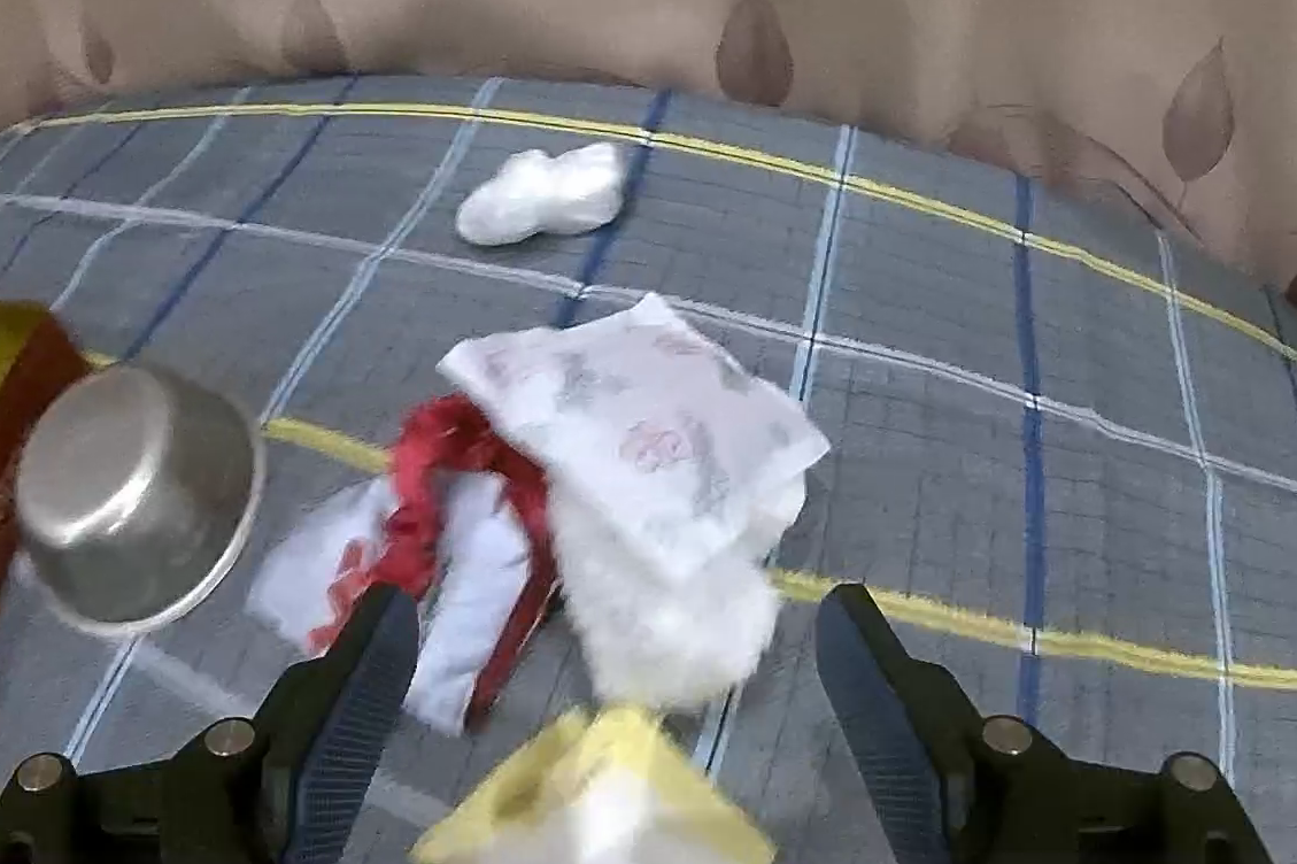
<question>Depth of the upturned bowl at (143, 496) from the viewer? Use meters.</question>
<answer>0.208 meters</answer>
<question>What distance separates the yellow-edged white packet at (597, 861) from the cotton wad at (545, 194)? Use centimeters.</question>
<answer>26.4 centimeters</answer>
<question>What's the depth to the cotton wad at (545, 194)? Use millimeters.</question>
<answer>309 millimeters</answer>
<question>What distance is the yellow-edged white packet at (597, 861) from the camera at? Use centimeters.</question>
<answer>15.3 centimeters</answer>
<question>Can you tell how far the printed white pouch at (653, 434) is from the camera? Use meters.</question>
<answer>0.171 meters</answer>
